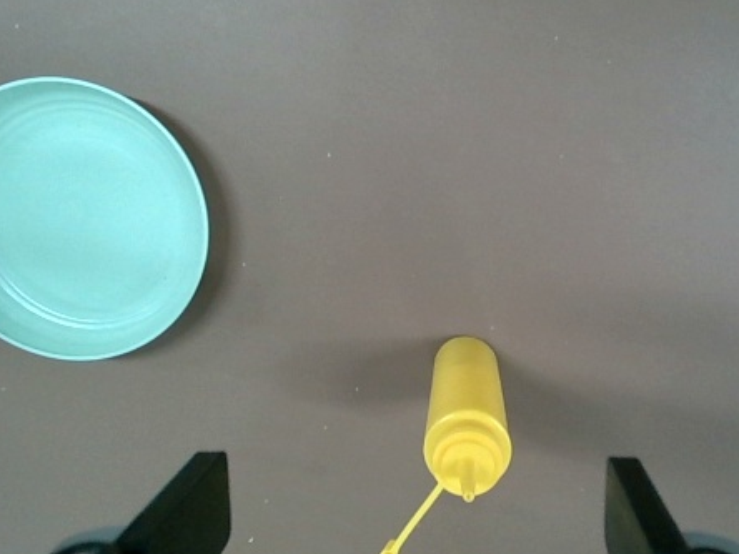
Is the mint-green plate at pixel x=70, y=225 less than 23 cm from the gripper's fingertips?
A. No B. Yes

A

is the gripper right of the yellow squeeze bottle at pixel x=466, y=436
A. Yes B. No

B

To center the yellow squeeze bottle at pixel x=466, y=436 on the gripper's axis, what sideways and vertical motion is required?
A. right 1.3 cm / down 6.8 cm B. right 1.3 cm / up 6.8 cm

A

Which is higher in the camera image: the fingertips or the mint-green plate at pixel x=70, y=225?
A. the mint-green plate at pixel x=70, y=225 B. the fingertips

A

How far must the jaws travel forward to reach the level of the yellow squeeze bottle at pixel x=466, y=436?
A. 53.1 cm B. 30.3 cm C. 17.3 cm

C

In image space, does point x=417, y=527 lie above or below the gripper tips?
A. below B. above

A

